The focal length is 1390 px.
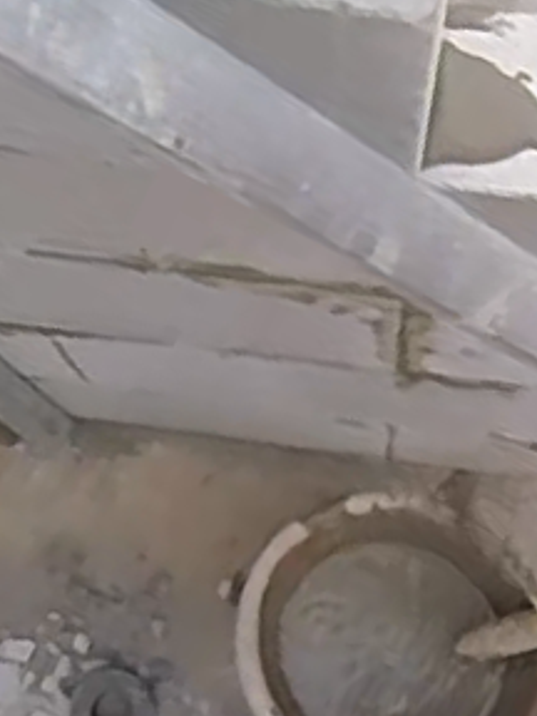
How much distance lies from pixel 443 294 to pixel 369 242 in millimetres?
48

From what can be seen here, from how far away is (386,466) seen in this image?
143.3 centimetres

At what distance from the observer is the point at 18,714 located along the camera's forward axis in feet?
4.506

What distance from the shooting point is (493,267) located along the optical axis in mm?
490

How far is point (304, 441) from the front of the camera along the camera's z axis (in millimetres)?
1379

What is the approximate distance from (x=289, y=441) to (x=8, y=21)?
103.9 cm

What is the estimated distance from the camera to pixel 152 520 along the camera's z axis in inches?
55.28

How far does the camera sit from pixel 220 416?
132.3 cm

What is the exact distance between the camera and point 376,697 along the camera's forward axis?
4.008 feet

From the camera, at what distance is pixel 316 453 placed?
1423 millimetres

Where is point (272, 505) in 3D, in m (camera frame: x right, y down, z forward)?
(0.004, 0.151, 1.417)

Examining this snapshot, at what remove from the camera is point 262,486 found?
55.91 inches

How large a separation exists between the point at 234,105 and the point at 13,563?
42.09 inches

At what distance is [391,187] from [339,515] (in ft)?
2.650

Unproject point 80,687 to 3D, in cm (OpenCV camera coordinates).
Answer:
(-18.4, 32.3, 136.3)

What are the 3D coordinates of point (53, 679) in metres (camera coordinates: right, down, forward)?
(-0.213, 0.319, 1.378)
